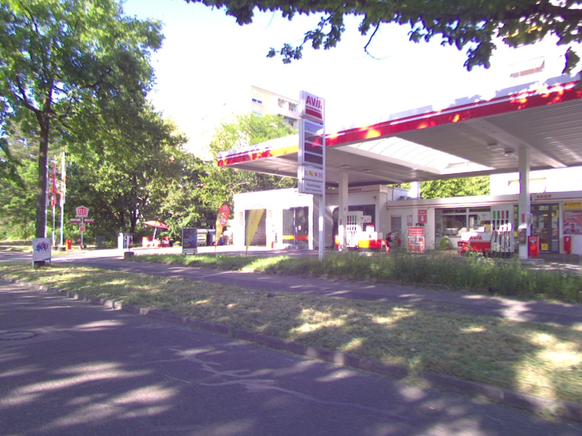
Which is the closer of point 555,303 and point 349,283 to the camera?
point 555,303

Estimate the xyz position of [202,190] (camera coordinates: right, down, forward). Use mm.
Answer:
(-7905, -2368, 36185)

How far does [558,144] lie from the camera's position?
18187mm

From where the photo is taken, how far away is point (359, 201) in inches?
1140

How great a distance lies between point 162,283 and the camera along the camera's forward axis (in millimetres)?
10875

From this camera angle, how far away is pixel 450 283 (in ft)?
35.3

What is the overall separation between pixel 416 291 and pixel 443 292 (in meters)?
0.57

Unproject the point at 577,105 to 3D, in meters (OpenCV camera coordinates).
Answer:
(8.43, -3.24, 12.75)

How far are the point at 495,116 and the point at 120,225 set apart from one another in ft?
102

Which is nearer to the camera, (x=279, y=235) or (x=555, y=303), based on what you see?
(x=555, y=303)

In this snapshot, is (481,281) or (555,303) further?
(481,281)

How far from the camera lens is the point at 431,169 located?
25.1 metres

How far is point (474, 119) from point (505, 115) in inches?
36.8

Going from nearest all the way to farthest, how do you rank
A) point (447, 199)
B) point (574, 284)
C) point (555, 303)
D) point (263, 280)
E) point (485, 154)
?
point (555, 303) < point (574, 284) < point (263, 280) < point (485, 154) < point (447, 199)

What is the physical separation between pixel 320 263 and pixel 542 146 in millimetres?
11704

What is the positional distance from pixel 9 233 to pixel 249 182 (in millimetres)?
34229

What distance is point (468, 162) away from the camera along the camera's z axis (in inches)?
986

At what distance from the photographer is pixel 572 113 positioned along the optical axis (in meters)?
13.5

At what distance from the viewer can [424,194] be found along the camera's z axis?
103 ft

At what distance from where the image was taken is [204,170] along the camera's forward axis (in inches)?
1634

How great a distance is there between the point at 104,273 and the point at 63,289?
2.71 m

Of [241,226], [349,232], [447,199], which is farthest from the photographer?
[241,226]

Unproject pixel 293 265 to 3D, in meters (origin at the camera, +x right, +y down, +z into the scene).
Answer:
(0.08, 1.61, 14.28)
